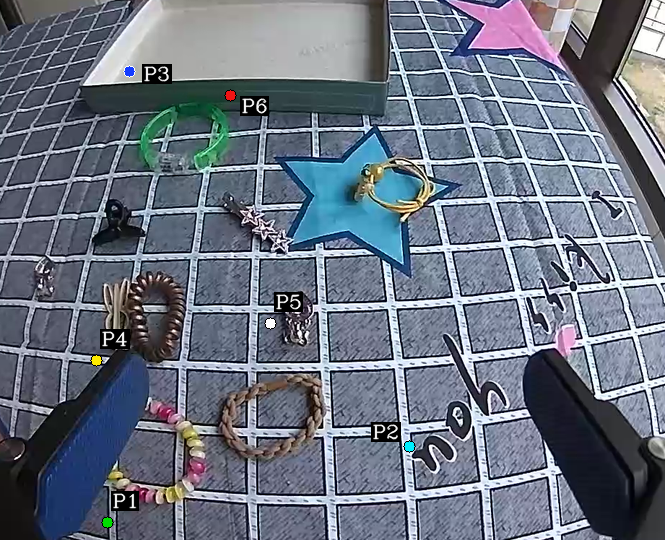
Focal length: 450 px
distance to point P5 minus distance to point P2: 1.5 inches
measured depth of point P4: 10.1 inches
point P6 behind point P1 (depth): 5.5 inches
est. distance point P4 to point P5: 4.7 inches
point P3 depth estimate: 16.0 inches
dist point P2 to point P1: 7.3 inches
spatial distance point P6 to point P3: 6.2 inches
